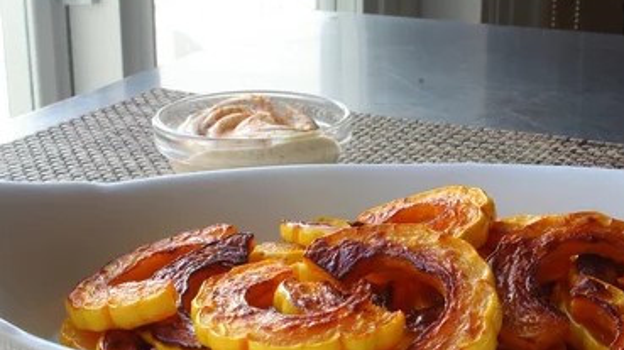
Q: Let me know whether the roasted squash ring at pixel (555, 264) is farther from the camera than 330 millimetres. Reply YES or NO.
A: YES
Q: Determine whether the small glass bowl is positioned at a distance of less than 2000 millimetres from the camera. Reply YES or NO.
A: YES
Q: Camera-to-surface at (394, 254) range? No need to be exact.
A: Around 651 millimetres
